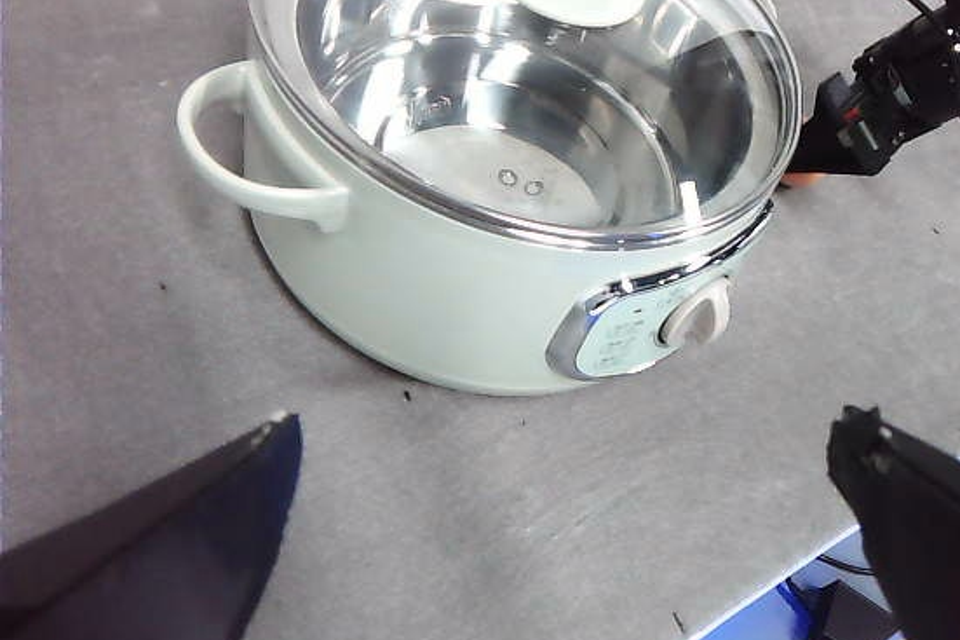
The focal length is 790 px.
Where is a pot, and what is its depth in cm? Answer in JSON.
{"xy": [520, 108], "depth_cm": 46.6}
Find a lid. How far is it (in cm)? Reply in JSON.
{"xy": [500, 35], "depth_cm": 43.5}
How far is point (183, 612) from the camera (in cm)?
9.7
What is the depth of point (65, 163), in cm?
39.4
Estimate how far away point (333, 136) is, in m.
0.275
